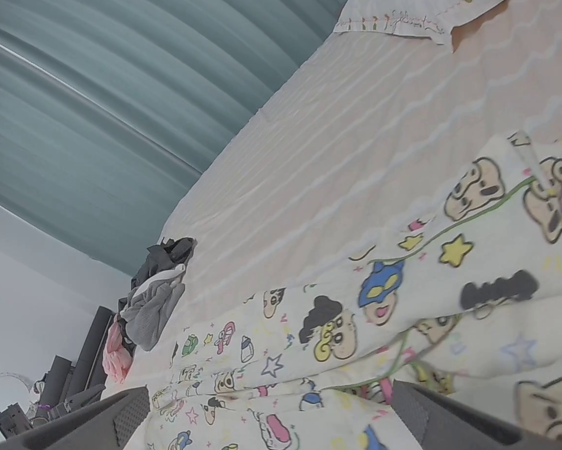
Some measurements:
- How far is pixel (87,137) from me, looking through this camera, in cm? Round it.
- 150 centimetres
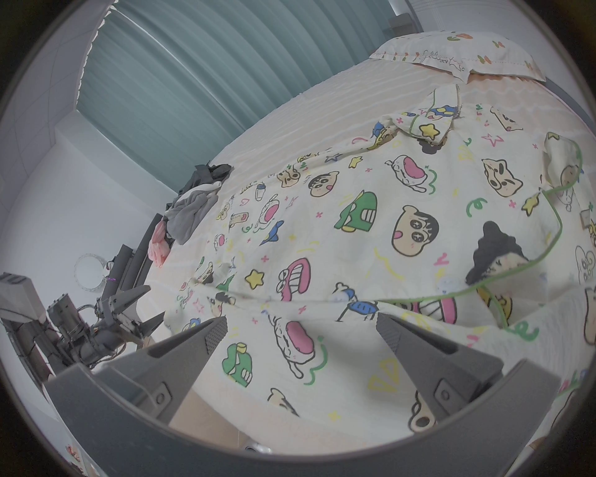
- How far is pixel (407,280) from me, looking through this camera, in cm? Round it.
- 10 centimetres
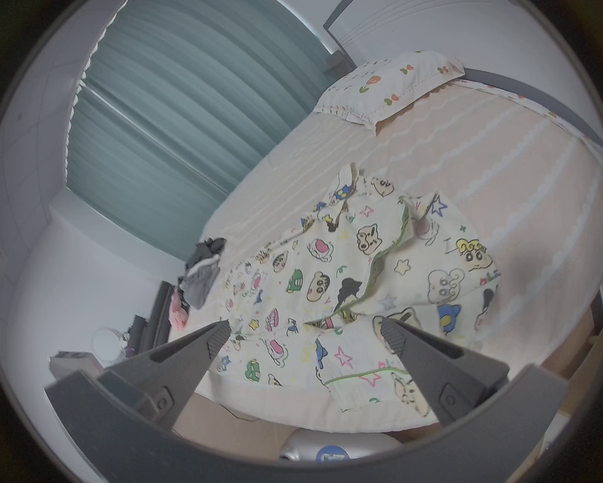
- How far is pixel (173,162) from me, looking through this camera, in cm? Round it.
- 131 centimetres
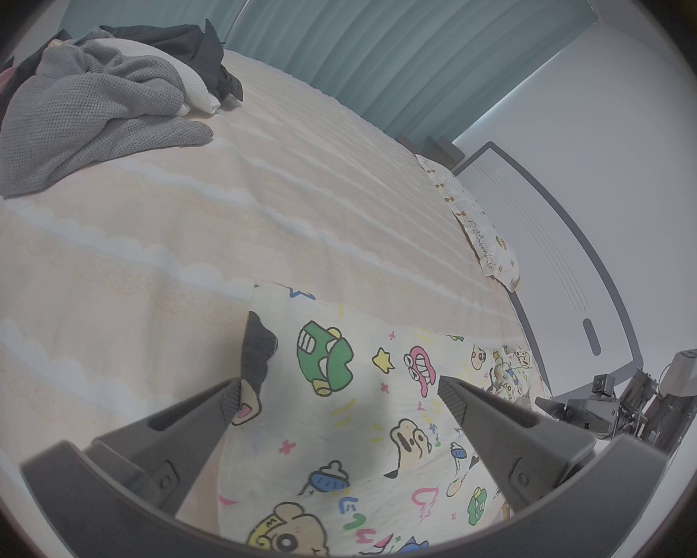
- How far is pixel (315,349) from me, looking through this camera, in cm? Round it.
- 12 centimetres
